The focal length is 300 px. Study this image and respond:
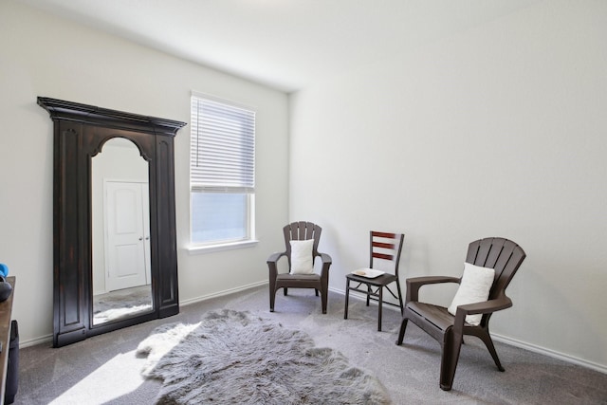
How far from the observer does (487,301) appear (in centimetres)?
225

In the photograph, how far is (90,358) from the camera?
2.40 m

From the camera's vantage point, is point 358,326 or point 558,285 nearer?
point 558,285

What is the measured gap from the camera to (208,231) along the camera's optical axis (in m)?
3.86

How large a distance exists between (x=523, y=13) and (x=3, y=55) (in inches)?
174

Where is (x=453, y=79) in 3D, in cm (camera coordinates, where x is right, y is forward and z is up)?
(153, 301, 125)

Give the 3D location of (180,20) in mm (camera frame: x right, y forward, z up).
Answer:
(-1135, 2736, 1682)

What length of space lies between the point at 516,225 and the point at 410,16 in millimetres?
2113

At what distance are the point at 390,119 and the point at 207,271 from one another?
2937 mm

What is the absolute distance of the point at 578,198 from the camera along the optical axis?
2.37 m

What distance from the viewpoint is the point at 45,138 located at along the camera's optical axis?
8.63ft

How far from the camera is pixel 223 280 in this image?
3.93 m

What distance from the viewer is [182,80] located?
11.5ft

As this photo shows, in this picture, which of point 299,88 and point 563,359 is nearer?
point 563,359

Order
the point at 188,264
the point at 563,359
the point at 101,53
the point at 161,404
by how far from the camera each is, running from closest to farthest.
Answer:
the point at 161,404 → the point at 563,359 → the point at 101,53 → the point at 188,264

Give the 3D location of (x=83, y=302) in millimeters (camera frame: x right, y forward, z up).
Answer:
(-2009, 2711, -911)

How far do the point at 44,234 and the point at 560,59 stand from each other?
466cm

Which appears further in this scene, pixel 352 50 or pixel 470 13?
pixel 352 50

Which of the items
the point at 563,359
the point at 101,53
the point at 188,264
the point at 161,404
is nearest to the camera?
the point at 161,404

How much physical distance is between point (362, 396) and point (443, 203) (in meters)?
2.04

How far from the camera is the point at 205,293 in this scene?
375 centimetres

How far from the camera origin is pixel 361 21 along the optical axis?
2.74m

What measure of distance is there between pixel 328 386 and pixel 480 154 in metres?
2.46
